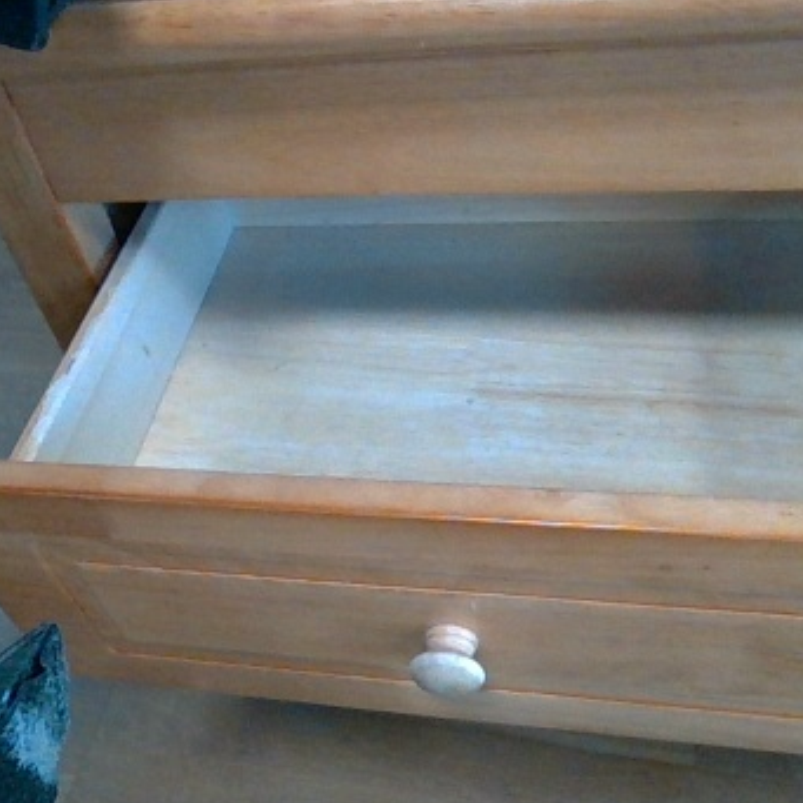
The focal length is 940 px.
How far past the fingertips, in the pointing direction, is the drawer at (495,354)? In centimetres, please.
The drawer at (495,354) is 34.2 cm ahead.

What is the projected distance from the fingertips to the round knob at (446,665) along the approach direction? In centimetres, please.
The round knob at (446,665) is 16.0 cm ahead.

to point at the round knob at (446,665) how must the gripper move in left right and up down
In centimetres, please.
Move the gripper 2.2 cm to the right and 15.5 cm down.

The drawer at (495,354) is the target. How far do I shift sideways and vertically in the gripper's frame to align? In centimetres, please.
The alignment correction needed for the drawer at (495,354) in gripper coordinates is 6.0 cm to the right and 12.5 cm down.

